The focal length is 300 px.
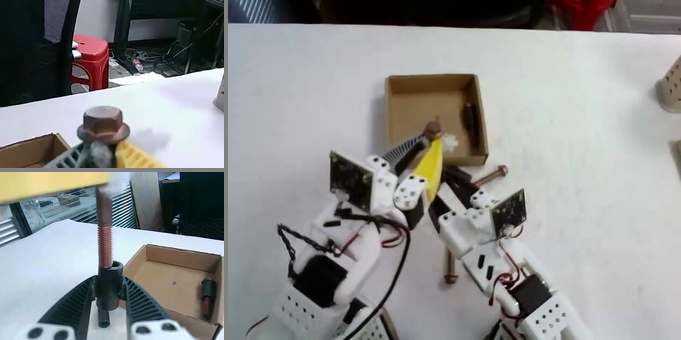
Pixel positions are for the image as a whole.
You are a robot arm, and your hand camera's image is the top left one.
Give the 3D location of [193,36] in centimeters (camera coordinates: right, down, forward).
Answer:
(57.3, -33.3, 211.7)

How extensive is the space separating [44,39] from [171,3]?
5.040ft

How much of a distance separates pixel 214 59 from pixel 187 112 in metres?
1.667

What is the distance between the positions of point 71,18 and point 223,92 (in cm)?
44.8

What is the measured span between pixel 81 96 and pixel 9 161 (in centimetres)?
22.5

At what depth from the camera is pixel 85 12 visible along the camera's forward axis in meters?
2.167

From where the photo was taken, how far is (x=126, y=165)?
11.0 cm

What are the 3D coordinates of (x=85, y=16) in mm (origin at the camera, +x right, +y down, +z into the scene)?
(-193, -492, 2183)

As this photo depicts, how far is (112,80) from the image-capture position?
1.924 meters

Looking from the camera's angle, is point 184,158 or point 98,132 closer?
point 98,132

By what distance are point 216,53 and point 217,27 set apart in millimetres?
195

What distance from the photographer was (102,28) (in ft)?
7.490

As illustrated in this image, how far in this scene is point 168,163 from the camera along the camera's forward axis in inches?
16.86

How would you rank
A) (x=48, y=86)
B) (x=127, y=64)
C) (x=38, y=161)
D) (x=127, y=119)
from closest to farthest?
1. (x=38, y=161)
2. (x=127, y=119)
3. (x=48, y=86)
4. (x=127, y=64)

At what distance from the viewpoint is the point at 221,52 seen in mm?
2008

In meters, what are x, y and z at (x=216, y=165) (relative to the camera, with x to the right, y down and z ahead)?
(0.152, 0.119, 0.433)

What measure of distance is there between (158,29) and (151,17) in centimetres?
30.7

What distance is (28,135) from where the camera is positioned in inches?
18.05

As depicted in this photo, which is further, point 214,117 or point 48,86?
point 48,86

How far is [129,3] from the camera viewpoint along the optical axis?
201.8 centimetres

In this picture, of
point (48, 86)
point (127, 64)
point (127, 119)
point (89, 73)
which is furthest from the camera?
point (127, 64)

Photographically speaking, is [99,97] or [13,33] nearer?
[99,97]

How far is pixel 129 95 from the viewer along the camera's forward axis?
593 millimetres
